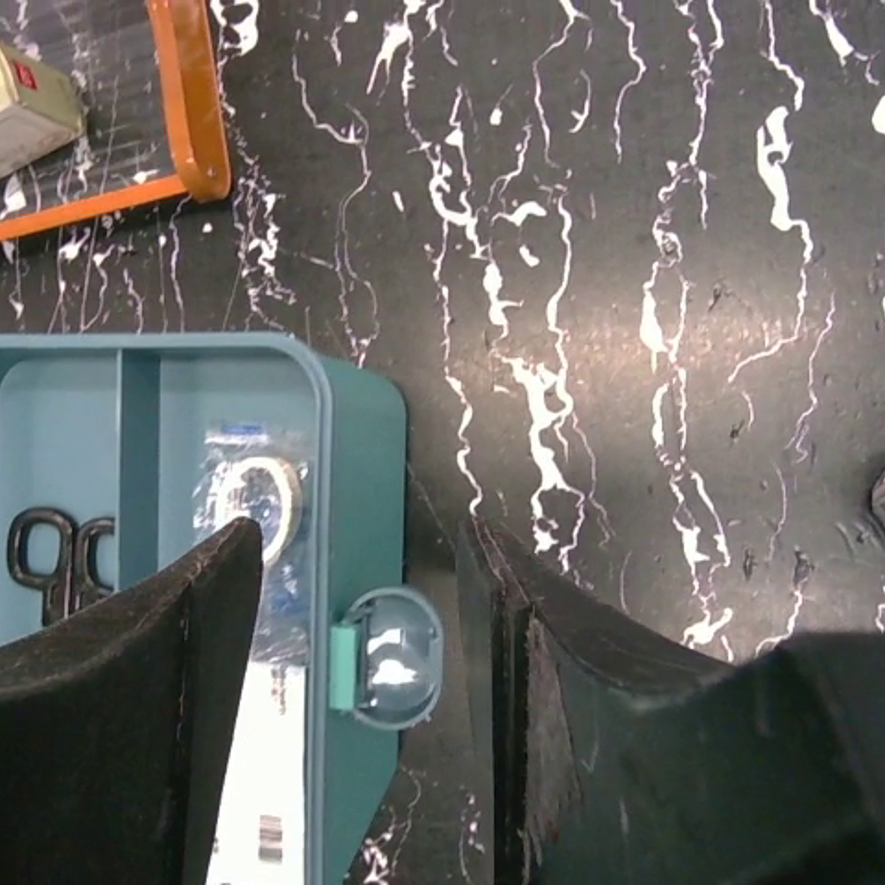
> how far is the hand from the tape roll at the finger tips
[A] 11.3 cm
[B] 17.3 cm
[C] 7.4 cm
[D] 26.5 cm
A
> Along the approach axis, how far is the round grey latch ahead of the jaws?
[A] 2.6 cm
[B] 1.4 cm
A
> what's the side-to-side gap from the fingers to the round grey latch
1.0 cm to the right
